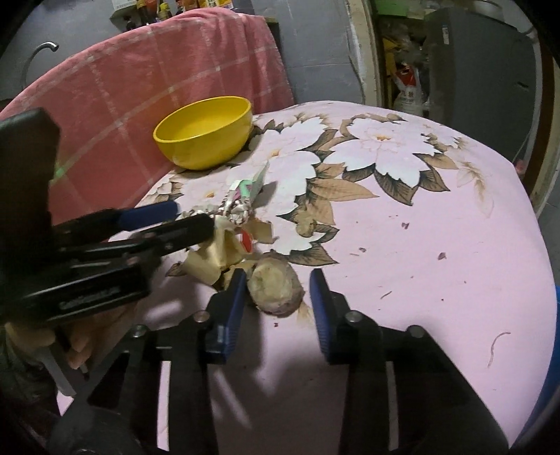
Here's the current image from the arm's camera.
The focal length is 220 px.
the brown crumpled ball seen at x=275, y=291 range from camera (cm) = 10.6
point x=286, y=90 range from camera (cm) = 48.8
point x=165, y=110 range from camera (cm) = 25.9
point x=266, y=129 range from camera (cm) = 28.6
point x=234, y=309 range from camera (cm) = 8.5
